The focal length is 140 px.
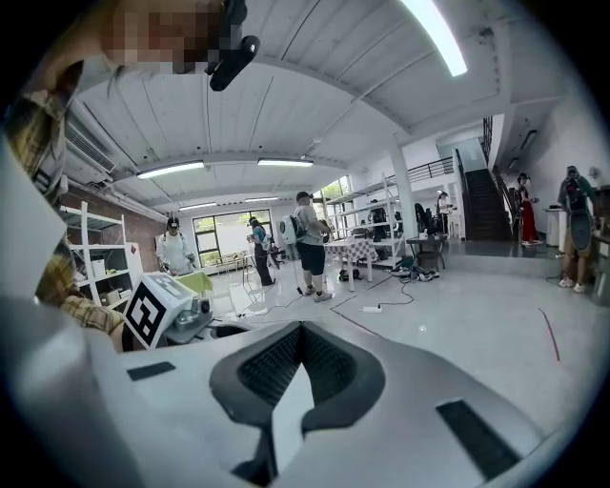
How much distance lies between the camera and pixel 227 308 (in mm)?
2227

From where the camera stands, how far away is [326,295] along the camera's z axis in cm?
210.3

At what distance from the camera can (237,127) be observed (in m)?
1.733

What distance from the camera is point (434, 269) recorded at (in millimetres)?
2091

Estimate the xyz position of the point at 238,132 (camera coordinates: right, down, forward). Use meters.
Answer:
(-1.082, -1.928, 1.845)

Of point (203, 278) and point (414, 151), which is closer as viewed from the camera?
point (203, 278)

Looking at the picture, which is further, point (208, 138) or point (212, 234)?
point (212, 234)

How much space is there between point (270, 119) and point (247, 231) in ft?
12.579

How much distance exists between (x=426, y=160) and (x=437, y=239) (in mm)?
6467

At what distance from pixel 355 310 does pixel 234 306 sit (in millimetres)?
1949

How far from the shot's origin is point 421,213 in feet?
9.830

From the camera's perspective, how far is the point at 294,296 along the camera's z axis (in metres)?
2.394

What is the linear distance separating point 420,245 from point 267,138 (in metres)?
3.613

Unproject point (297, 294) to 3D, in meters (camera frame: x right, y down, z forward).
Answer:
(-0.127, 0.784, 2.449)

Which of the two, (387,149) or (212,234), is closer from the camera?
(387,149)

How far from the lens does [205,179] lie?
302.4 cm

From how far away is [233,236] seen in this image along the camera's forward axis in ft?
15.780

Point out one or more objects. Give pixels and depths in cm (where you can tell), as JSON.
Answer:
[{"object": "white pillar", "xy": [405, 201], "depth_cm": 249.6}, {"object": "staircase", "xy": [486, 201]}]
